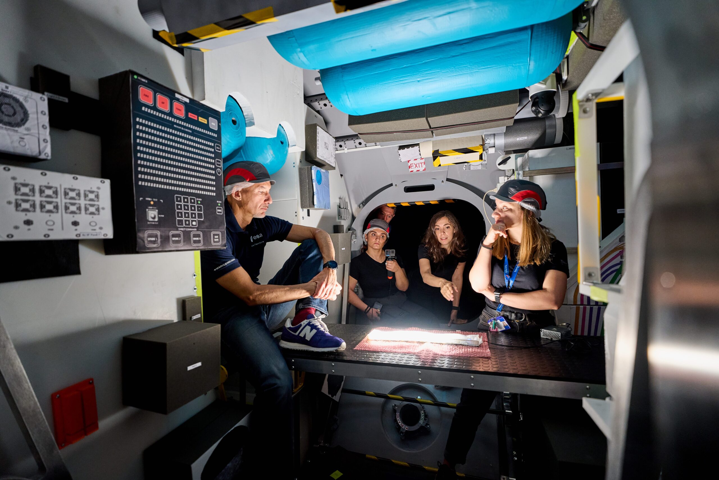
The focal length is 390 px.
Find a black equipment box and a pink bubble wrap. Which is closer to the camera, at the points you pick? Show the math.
Black equipment box: pixel (160, 167), depth ≈ 130.3 cm
Pink bubble wrap: pixel (425, 347), depth ≈ 188.5 cm
Comparison: 130.3 < 188.5
Answer: black equipment box
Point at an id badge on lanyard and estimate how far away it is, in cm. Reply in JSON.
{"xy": [508, 283], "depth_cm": 216.5}
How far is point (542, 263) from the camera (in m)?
2.085
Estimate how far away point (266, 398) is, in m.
1.735
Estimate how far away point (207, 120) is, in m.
1.481
